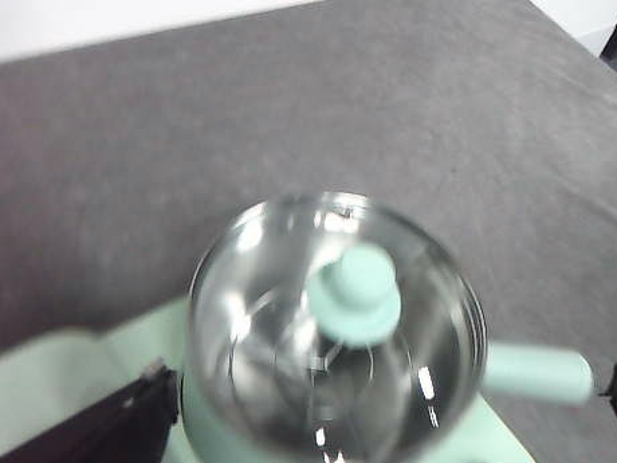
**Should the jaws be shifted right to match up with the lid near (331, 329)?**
no

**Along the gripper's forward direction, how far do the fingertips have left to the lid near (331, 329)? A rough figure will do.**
About 6 inches along the axis.

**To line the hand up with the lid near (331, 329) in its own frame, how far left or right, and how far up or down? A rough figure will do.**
It's 1 inch to the left and 3 inches down in the gripper's frame.

